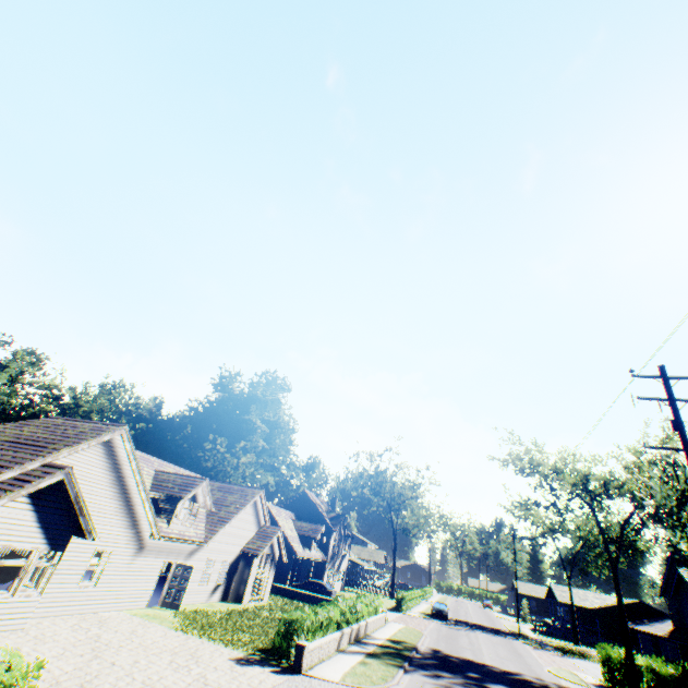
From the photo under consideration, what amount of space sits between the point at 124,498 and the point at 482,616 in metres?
63.5

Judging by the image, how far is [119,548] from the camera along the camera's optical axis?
17517 millimetres

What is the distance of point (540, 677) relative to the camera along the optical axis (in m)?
22.6

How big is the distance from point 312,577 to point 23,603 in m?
37.2

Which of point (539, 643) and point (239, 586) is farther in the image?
point (539, 643)

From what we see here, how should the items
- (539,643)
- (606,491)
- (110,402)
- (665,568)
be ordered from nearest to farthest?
(606,491) → (665,568) → (539,643) → (110,402)

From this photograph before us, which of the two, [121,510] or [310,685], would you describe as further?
[121,510]

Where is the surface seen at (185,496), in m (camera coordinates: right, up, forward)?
(-9.57, -9.32, 21.15)

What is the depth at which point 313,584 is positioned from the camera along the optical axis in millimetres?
36308

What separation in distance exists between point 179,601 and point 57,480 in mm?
11891

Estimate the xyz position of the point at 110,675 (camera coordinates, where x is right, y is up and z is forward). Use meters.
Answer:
(-7.15, -10.20, 10.71)

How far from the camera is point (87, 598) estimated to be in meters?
16.0

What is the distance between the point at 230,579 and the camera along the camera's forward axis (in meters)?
26.0

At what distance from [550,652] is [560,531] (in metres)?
24.4

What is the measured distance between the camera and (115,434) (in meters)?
16.8

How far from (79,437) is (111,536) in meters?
5.40

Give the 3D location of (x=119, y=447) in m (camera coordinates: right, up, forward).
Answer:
(-11.21, -5.23, 17.46)

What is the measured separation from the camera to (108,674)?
35.3ft

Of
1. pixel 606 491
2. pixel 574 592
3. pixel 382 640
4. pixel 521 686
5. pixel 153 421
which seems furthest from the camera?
pixel 153 421

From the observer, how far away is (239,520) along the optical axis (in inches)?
1060

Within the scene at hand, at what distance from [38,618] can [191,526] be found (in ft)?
28.8

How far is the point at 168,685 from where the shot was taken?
10.9 metres

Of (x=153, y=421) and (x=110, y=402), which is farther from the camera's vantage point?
(x=153, y=421)
